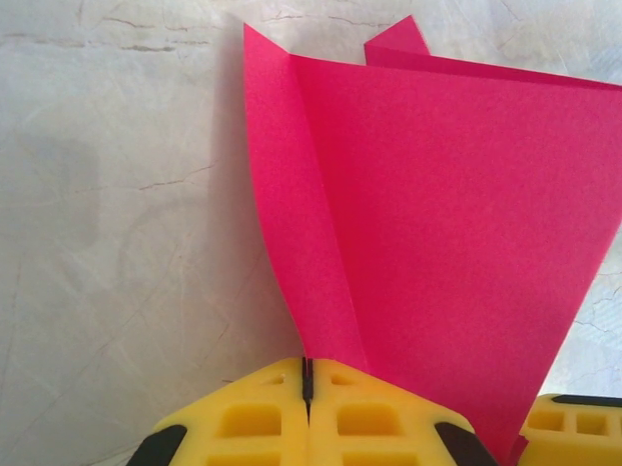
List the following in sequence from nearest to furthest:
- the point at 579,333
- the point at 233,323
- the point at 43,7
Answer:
the point at 43,7, the point at 233,323, the point at 579,333

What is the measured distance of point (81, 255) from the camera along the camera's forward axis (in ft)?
0.24

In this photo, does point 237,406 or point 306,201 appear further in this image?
point 306,201

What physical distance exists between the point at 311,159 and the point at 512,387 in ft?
0.30

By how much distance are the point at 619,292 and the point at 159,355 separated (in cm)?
29.5

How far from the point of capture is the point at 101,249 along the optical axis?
0.08 meters

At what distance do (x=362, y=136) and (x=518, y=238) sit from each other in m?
0.05

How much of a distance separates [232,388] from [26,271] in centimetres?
4.3

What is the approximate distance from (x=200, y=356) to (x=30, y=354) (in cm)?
3.3

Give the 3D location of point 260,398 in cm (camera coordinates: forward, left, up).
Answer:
(7.1, 0.9, -3.0)

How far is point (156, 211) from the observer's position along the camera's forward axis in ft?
0.27

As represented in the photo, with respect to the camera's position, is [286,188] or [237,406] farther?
[286,188]

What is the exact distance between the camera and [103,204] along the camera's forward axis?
7.6 cm

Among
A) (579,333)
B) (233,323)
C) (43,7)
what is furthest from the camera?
(579,333)

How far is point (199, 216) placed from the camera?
0.09m

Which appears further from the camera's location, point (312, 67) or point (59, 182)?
point (312, 67)

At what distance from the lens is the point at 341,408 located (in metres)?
0.07

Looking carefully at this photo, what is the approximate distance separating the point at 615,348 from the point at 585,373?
0.166 feet

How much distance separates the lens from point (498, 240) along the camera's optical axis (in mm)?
110

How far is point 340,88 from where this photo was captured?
102mm

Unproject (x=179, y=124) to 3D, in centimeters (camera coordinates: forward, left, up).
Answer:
(8.3, 2.8, 2.3)

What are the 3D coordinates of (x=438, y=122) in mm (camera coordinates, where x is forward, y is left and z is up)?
(104, -34, 29)

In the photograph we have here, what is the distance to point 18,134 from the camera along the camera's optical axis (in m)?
0.07
